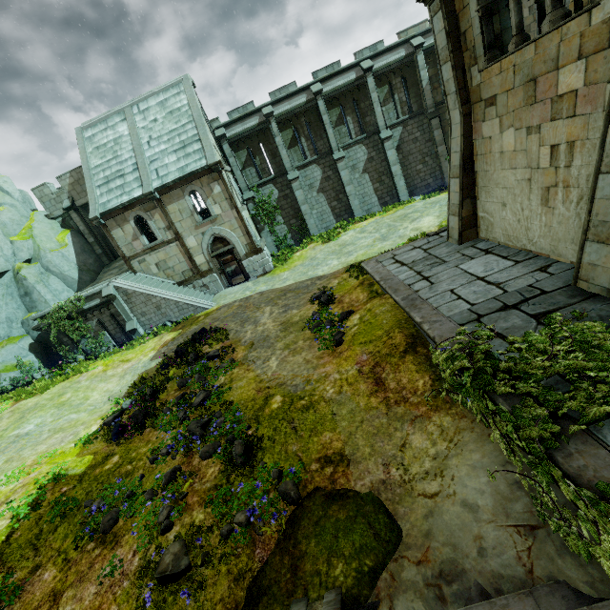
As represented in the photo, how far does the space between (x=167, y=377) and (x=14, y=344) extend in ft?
49.5

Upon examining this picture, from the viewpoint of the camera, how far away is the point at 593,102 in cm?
526

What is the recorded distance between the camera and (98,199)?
19375 mm

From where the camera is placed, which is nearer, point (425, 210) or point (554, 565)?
point (554, 565)

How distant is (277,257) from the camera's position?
2305 cm

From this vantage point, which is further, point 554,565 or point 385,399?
point 385,399

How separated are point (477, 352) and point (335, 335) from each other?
4.87 meters

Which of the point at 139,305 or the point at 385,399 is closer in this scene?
the point at 385,399

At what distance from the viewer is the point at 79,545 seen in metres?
6.44

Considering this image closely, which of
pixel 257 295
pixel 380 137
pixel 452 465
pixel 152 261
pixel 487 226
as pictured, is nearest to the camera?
pixel 452 465

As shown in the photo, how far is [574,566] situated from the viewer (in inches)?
126

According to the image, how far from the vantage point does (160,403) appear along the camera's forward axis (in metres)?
10.5

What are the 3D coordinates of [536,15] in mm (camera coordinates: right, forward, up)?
(14126, 18641, 17679)

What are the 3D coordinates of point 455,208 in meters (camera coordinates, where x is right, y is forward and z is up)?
(4.74, 9.63, 3.06)

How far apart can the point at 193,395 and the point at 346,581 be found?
747 centimetres

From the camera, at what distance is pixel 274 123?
21.8 metres

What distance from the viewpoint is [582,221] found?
238 inches

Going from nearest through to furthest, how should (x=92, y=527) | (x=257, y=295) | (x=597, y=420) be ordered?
(x=597, y=420) < (x=92, y=527) < (x=257, y=295)

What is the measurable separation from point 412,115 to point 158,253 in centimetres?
2062

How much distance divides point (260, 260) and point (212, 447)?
1476cm

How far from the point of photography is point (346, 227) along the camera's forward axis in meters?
22.6

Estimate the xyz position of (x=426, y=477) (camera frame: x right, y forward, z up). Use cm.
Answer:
(196, 492, -279)

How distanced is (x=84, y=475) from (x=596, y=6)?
14.5m
